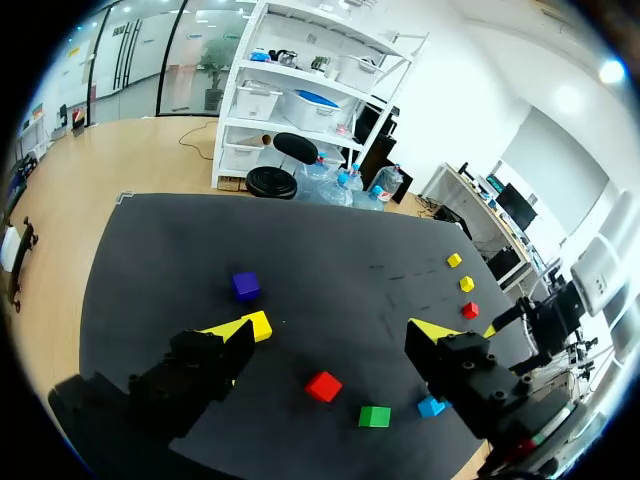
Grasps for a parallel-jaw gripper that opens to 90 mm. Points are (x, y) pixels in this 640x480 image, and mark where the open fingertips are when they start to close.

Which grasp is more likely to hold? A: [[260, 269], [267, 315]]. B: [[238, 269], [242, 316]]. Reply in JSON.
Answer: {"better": "B", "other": "slips"}

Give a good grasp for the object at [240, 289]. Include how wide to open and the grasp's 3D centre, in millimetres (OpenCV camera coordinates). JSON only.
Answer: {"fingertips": [[226, 295], [262, 286]], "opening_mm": 55, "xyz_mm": [-119, 65, 273]}

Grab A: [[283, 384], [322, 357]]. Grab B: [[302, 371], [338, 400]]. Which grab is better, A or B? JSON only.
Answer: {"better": "B", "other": "slips"}

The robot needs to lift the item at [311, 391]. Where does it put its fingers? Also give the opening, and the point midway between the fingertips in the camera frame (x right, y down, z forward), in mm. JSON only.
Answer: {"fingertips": [[304, 374], [334, 399]], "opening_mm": 54, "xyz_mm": [-13, 182, 223]}

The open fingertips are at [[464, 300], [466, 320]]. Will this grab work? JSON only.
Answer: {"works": true}

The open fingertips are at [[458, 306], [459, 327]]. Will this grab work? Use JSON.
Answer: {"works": false, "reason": "misses"}

